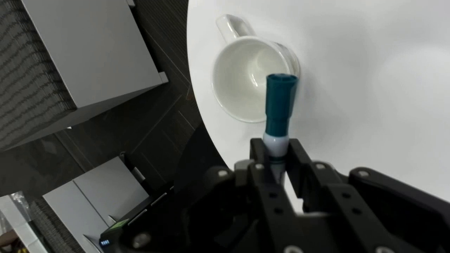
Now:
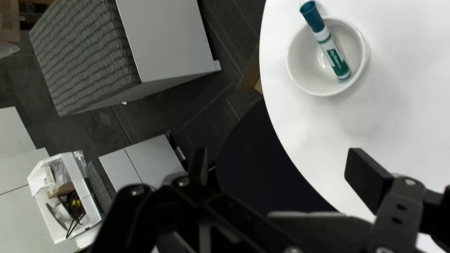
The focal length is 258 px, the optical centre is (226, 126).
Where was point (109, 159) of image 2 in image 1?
[55, 195]
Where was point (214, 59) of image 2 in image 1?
[159, 71]
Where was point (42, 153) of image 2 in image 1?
out of view
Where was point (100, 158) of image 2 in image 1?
[45, 196]
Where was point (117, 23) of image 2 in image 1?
[36, 45]
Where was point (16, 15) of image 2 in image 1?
out of view
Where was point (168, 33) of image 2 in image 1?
[102, 50]
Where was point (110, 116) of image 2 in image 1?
[55, 144]
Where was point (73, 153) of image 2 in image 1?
[10, 196]
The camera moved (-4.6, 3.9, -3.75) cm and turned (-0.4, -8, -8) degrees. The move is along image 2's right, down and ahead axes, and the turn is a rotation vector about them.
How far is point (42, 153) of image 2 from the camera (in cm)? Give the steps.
In image 1: out of view, so can't triangulate
Depth ≈ 291.2 cm
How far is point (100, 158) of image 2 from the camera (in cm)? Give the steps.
In image 1: (45, 196)
Lens distortion: small
Corrected for the turn = (45, 196) rotated by (0.4, 8, 8) degrees = (87, 167)
Disparity in x = 87 - 100 = -13 px
Pixels from centre = 87 - 226 = -139 px
Depth = (focal length * move right - pixels from centre * move ahead) / disparity = (258 * (-4.6) - (-139) * (-3.75)) / (-13) = (-1186.8 - 521.25) / (-13) = -1708.05 / (-13) = 131.4 cm
